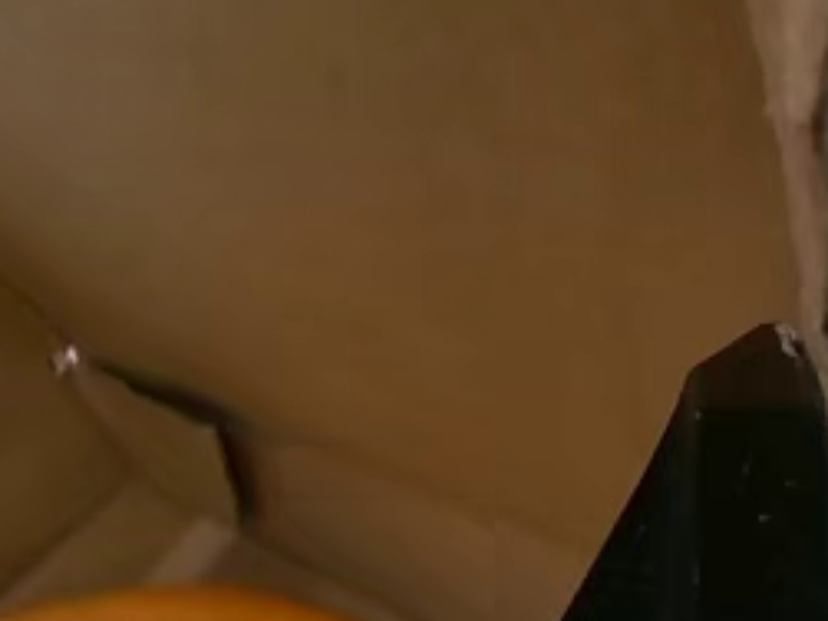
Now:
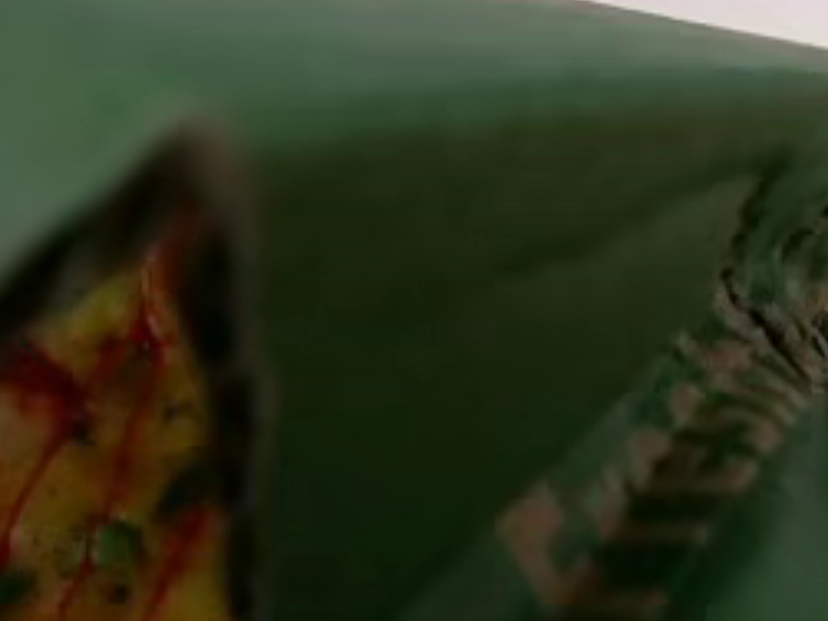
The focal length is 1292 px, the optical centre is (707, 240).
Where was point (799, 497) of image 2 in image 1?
moved
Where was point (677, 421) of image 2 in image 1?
moved
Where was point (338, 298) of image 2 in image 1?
on the gripper
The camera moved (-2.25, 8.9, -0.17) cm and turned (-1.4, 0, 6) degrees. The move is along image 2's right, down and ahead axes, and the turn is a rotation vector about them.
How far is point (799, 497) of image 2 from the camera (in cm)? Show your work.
Same point in image 1: it moved, so can't triangulate
Depth by eye ≈ 6.9 cm
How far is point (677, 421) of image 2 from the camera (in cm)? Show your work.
Same point in image 1: it moved, so can't triangulate
Depth by eye ≈ 7.2 cm
